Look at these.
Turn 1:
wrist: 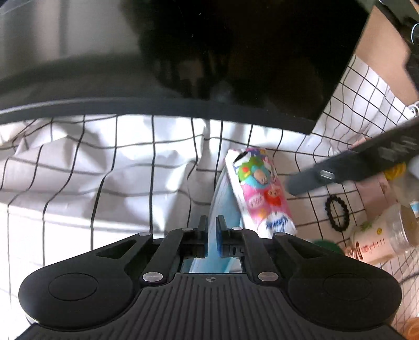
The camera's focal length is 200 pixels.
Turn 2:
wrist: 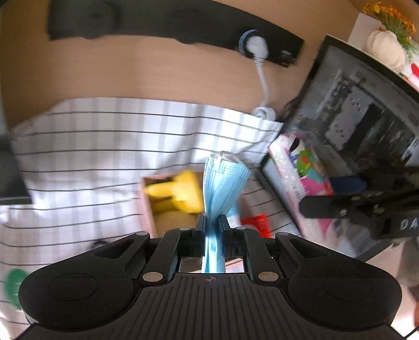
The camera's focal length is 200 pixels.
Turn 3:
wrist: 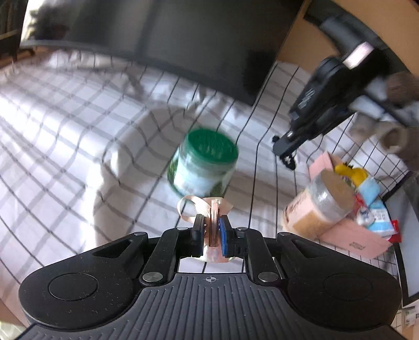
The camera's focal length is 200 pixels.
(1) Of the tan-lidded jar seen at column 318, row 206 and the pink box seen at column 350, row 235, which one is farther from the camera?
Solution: pink box
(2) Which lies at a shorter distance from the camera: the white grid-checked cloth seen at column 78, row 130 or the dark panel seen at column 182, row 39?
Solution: white grid-checked cloth
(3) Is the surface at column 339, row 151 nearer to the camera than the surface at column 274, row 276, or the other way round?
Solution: surface at column 274, row 276
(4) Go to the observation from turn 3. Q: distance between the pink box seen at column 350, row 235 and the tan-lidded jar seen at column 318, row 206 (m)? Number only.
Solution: 0.127
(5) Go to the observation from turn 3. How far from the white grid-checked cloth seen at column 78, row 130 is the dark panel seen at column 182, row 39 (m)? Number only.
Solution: 0.230
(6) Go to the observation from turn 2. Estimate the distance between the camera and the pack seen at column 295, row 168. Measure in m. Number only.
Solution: 0.421
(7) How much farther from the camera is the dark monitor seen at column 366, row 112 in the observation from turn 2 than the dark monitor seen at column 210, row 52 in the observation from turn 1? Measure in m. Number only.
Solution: 0.131
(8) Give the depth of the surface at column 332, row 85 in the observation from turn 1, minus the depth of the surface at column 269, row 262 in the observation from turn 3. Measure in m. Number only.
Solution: 0.072
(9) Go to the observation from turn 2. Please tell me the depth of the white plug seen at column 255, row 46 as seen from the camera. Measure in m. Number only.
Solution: 0.275
